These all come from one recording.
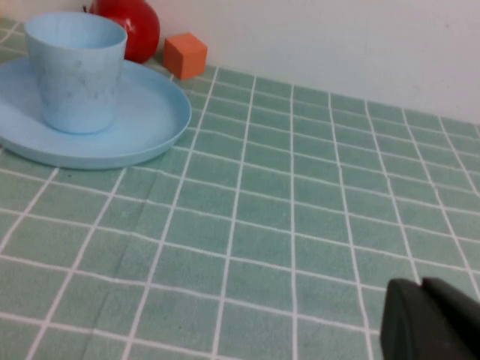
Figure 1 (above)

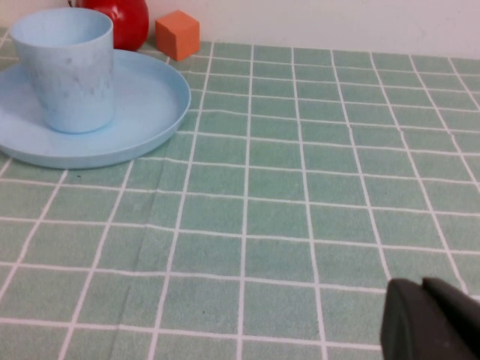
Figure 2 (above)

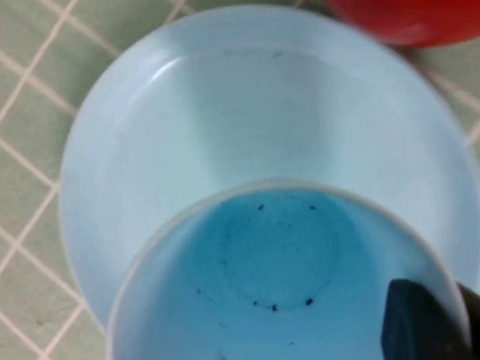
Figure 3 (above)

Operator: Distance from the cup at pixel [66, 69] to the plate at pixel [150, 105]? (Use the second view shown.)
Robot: ~111 millimeters
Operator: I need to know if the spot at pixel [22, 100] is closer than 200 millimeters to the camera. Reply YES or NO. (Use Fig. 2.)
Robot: NO
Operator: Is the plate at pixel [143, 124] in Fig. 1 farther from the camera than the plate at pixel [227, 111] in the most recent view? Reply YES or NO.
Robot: YES
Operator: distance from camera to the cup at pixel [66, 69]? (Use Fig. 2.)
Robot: ~350 millimeters
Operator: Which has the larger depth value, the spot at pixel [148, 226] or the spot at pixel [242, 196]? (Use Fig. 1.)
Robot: The spot at pixel [242, 196]
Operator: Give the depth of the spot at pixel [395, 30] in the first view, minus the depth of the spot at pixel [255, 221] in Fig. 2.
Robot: 203 millimeters
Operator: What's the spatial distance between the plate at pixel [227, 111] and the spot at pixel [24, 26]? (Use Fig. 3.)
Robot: ~141 millimeters
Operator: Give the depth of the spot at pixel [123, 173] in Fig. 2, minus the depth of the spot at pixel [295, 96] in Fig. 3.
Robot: 122 millimeters
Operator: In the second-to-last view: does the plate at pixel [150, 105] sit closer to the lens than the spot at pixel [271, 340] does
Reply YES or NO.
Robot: NO
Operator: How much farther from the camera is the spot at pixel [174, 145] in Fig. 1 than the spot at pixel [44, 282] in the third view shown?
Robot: 149 millimeters
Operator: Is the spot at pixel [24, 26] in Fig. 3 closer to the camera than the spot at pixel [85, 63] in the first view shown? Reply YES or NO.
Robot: YES
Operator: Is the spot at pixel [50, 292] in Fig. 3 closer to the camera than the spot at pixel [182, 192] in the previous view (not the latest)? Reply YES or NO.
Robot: YES
